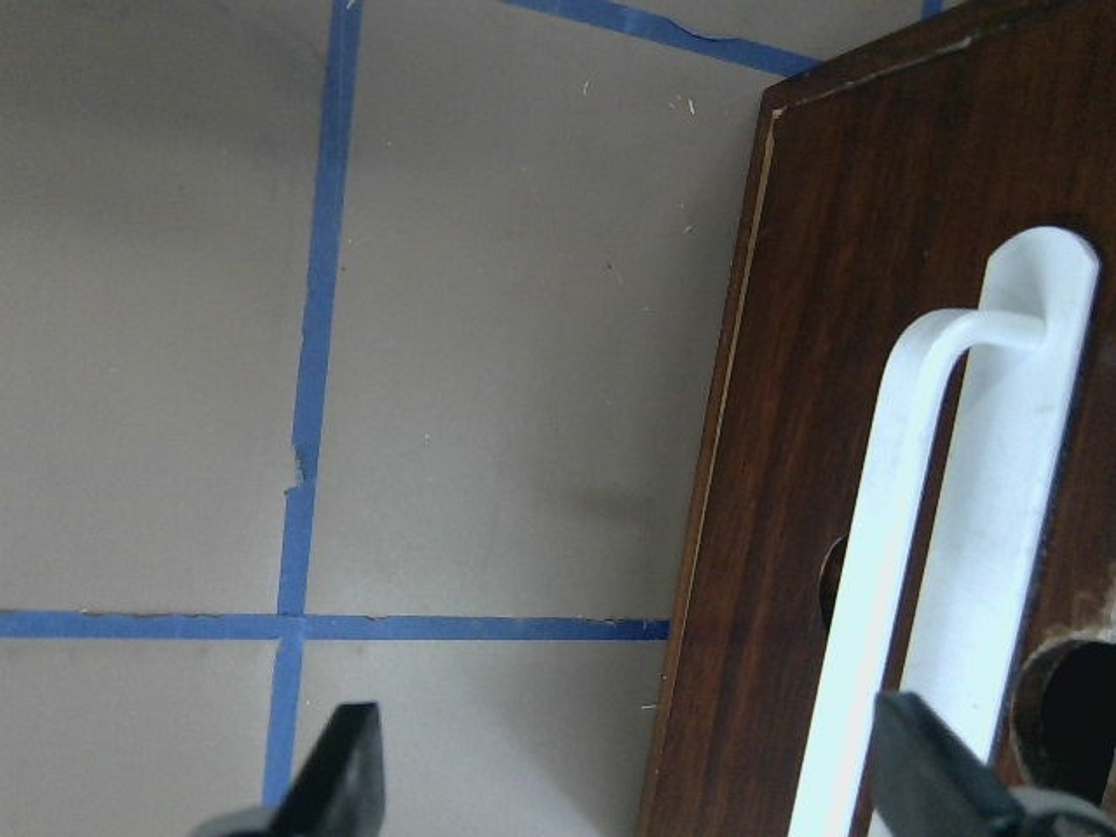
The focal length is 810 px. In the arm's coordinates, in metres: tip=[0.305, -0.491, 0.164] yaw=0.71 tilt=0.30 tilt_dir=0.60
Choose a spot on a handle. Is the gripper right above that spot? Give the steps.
Handle: at (1024, 332)
Where the gripper would land: (470, 512)
Error right in the image ≈ 0.097 m
Error up in the image ≈ 0.072 m
Image right, in the arm's axes = (cos(yaw), sin(yaw)) = (cos(0.71), sin(0.71)) = (0.758, 0.652)
Image up, in the arm's axes = (-sin(yaw), cos(yaw)) = (-0.652, 0.758)
Move = error right × image right + error up × image up = 0.097 × (0.758, 0.652) + 0.072 × (-0.652, 0.758) = (0.027, 0.118) m
New position = tip + move = (0.305, -0.491) + (0.027, 0.118) = (0.332, -0.373) m
Length of the move = √(0.027² + 0.118²) = 0.121 m
Lined up (within 0.02 m)? 0.121 ≥ 0.02, so no
